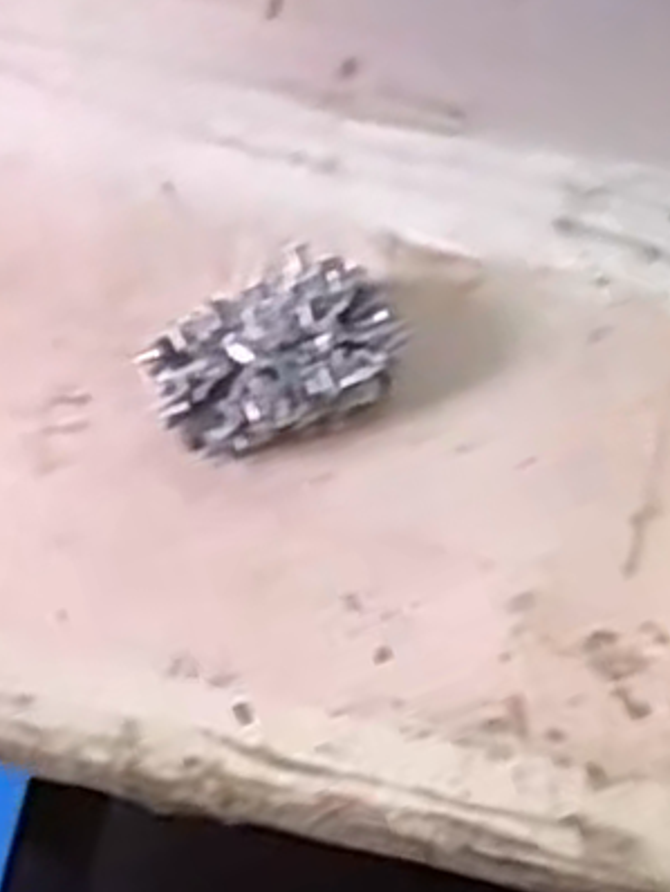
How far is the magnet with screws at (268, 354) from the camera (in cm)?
36.1
